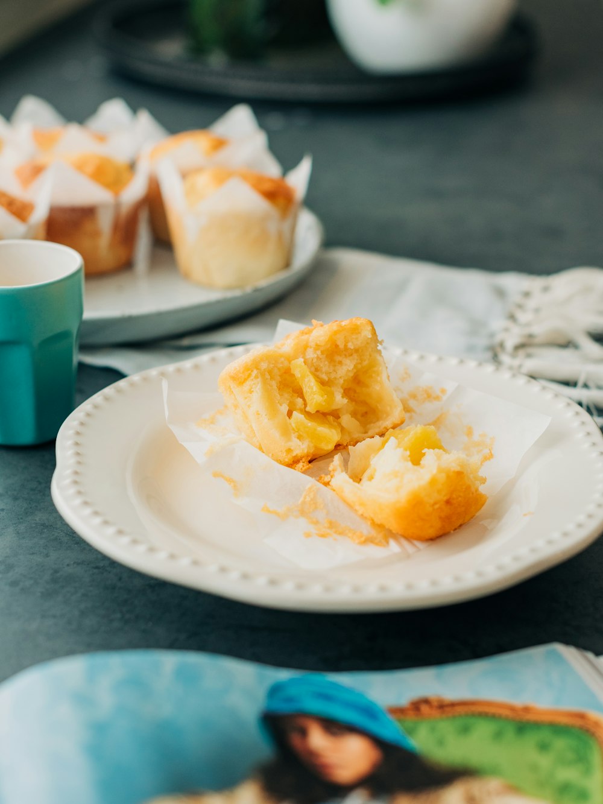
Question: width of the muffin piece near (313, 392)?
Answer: 6.2 cm or so.

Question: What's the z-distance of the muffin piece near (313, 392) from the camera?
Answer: It's about 54.3 cm away.

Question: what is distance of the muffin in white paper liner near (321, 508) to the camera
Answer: I'd say 50.8 cm.

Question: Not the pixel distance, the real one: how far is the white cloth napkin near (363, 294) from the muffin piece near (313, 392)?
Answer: I'd say 20.8 cm.

